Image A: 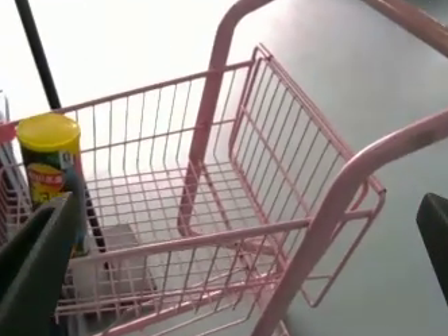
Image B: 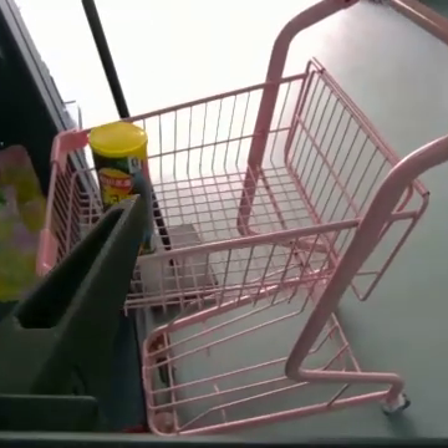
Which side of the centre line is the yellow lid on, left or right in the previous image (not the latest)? left
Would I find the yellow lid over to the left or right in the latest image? left
